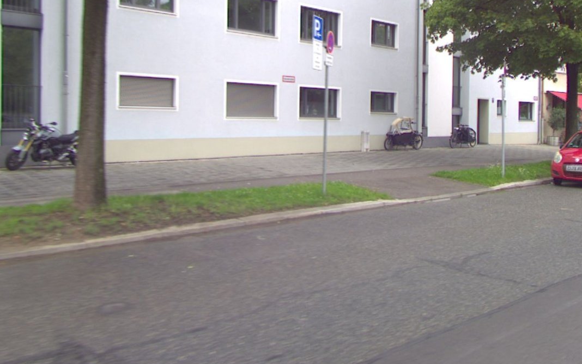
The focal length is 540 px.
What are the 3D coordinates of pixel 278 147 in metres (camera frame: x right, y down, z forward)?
(-0.41, -1.15, 18.99)

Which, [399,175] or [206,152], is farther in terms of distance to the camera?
[206,152]

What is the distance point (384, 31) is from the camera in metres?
24.7

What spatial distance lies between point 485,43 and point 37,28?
13.5 meters

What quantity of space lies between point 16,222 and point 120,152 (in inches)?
326

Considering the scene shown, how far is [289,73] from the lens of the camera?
62.2 ft

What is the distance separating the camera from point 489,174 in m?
14.4

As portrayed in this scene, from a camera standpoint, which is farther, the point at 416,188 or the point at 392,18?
the point at 392,18

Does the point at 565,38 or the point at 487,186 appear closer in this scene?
the point at 487,186

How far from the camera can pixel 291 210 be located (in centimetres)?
917

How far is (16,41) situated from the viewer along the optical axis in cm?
1548

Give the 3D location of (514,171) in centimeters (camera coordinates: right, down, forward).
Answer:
(595, -27, 1438)

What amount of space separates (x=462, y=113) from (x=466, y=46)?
9.13 m

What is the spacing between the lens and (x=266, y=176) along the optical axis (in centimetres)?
1272

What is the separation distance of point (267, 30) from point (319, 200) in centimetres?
1010

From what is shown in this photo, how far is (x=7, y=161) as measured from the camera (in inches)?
516

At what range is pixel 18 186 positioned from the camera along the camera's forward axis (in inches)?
401

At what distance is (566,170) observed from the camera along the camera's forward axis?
45.4ft

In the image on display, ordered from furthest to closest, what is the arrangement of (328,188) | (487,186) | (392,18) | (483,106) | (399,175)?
1. (483,106)
2. (392,18)
3. (399,175)
4. (487,186)
5. (328,188)

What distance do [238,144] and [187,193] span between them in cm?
850

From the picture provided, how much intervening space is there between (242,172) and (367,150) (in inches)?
347

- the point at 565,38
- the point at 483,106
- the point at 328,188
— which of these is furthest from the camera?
the point at 483,106

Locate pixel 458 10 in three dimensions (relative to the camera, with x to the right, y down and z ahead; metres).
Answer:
(5.46, -5.36, 17.09)
